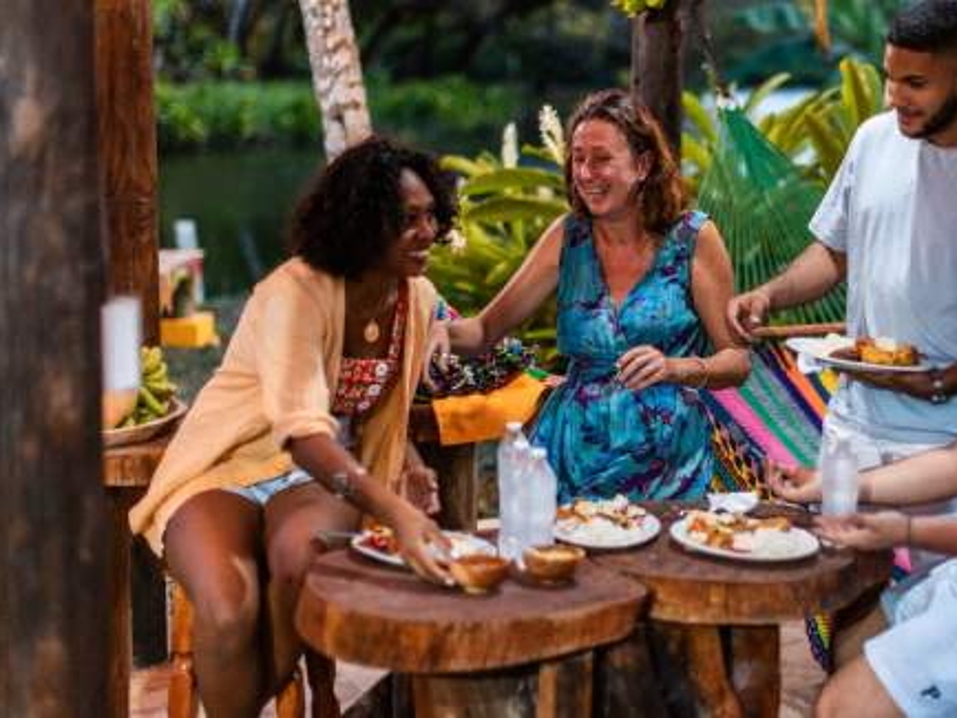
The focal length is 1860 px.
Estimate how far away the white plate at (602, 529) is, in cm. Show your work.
Edge pixels: (555, 535), (661, 529)
True size ~ 18.8 cm
Size in the image = sqrt((661 - 555)**2 + (535 - 529)**2) = 106 px
Depth = focal length * true size / size in the image = 1860 * 18.8 / 106 = 329.9 cm
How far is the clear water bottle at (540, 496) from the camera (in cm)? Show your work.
Edge pixels: (542, 447), (542, 546)
True size ~ 17.2 cm
Size in the image = 546 - 447 = 99 px
Depth = focal length * true size / size in the image = 1860 * 17.2 / 99 = 323.2 cm
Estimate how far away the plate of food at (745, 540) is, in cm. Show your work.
Edge pixels: (669, 530), (821, 546)
True size ~ 26.8 cm
Size in the image = sqrt((821 - 669)**2 + (546 - 530)**2) = 153 px
Depth = focal length * true size / size in the image = 1860 * 26.8 / 153 = 325.8 cm
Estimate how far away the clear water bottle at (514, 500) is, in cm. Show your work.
Edge pixels: (513, 421), (511, 559)
True size ~ 24.1 cm
Size in the image = sqrt((513 - 511)**2 + (559 - 421)**2) = 138 px
Depth = focal length * true size / size in the image = 1860 * 24.1 / 138 = 324.8 cm
